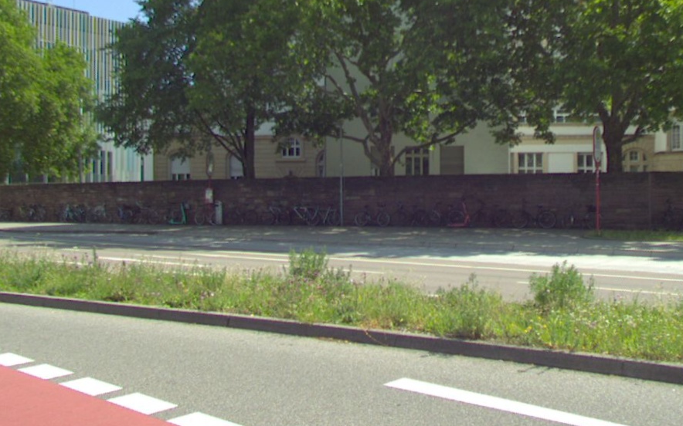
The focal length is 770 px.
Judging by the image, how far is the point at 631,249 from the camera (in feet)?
66.1

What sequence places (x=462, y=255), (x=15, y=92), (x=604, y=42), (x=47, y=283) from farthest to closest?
(x=15, y=92), (x=604, y=42), (x=462, y=255), (x=47, y=283)

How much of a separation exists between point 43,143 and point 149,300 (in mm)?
50475

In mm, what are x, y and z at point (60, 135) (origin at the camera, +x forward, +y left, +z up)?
(55456, 20091, 5437)

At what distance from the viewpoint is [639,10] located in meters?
29.3

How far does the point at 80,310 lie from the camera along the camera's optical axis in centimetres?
916

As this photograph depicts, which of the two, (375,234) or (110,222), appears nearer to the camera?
(375,234)

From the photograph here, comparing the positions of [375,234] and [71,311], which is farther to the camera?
[375,234]

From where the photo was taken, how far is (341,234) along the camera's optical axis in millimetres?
30717

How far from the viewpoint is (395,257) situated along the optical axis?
21.8 m

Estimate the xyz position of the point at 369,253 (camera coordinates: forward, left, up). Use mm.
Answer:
(23454, -875, -1181)

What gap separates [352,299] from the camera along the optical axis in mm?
8686

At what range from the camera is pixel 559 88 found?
1023 inches

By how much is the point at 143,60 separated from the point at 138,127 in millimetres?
3504

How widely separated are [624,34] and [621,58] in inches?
223

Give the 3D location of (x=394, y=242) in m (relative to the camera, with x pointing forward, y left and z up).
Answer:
(25.44, -1.77, -0.94)

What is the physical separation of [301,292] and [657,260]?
43.7ft

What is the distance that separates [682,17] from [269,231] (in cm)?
1919

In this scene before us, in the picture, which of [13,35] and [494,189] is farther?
[13,35]

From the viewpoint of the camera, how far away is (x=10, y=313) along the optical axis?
9387mm

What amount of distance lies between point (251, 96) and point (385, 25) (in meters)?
13.3

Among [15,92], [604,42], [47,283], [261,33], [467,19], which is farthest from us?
[15,92]

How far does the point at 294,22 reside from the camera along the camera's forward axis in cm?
3225
